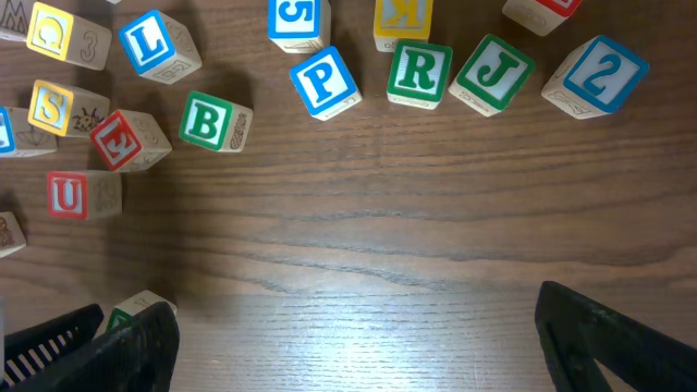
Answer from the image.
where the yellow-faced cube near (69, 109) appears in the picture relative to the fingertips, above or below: above
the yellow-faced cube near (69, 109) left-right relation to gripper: left
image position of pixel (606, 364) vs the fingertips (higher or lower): lower
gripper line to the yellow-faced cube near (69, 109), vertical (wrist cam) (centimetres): 2.7 up
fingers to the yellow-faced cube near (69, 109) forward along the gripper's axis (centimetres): 15.4
